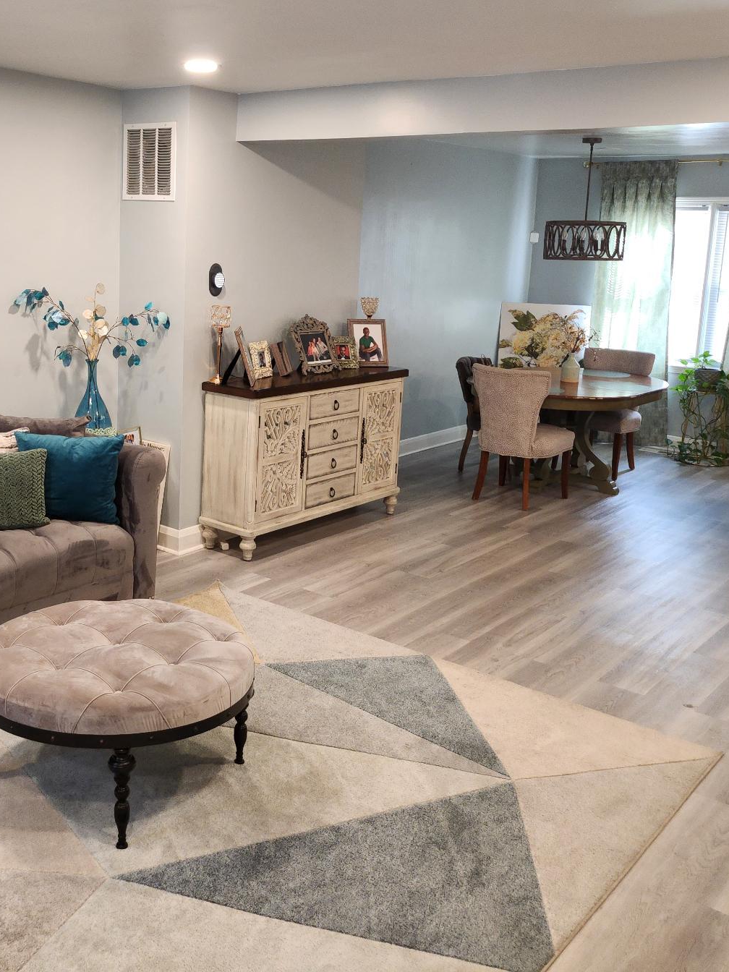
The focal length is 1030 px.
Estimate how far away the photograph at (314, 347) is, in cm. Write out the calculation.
Endpoints: (308, 314), (308, 373)
Actual size ≈ 36.8 cm
Size in the image = 373 - 314 = 59 px
Distance = focal length × actual size / size in the image = 1030 × 36.8 / 59 = 642.4 cm
